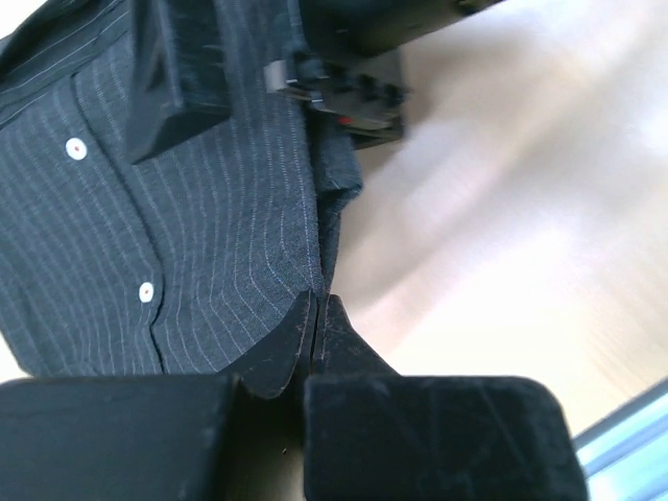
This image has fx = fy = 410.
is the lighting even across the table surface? no, bright glare and soft shadows
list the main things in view striped garment, black gripper parts, pale tabletop
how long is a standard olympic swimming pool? 50 metres
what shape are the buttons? round
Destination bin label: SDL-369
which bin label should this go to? SDL-369
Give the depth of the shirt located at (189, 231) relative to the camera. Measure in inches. 9.5 inches
